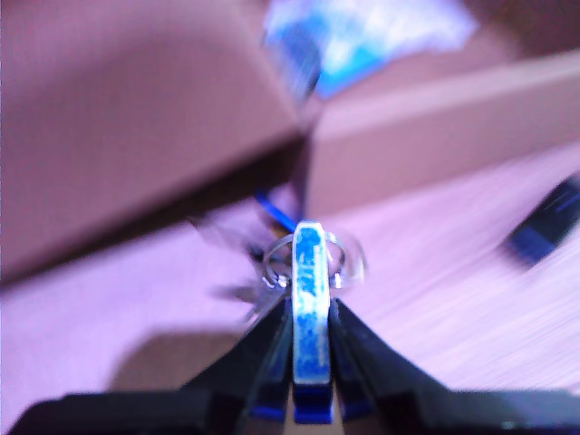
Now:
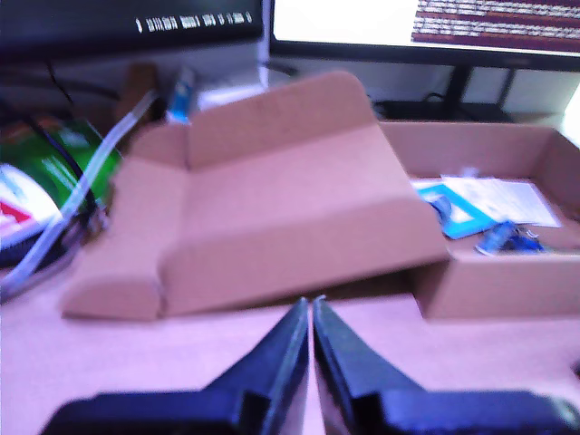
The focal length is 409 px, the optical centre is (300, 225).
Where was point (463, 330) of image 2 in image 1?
[353, 223]
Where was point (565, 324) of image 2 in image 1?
[486, 180]
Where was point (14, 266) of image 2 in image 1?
out of view
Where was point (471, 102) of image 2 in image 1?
out of view
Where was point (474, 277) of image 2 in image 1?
[352, 149]
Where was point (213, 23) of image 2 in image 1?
out of view
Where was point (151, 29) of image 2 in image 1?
out of view
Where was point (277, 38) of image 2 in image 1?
out of view
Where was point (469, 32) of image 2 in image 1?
out of view
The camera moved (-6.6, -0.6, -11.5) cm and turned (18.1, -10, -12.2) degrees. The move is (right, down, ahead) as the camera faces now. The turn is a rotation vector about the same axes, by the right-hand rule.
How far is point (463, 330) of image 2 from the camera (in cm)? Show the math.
Same point in image 1: (353, 223)
Lens distortion: small
Corrected for the turn = (353, 223) rotated by (-18.1, 10, 12.2) degrees = (418, 379)
Disparity in y = 379 - 330 = 49 px
Pixels from centre = 379 - 225 = 154 px
Depth = (focal length × move down - pixels from centre × move ahead) / disparity = (409 × (-0.6) - 154 × (-11.5)) / 49 = (-245.4 - (-1771)) / 49 = 1525.6 / 49 = 31.1 cm
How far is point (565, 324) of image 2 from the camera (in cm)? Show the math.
Same point in image 1: (486, 180)
Lens distortion: small
Corrected for the turn = (486, 180) rotated by (-18.1, 10, 12.2) degrees = (580, 367)
Disparity in y = 367 - 324 = 43 px
Pixels from centre = 367 - 225 = 142 px
Depth = (focal length × move down - pixels from centre × move ahead) / disparity = (409 × (-0.6) - 142 × (-11.5)) / 43 = (-245.4 - (-1633)) / 43 = 1387.6 / 43 = 32.3 cm
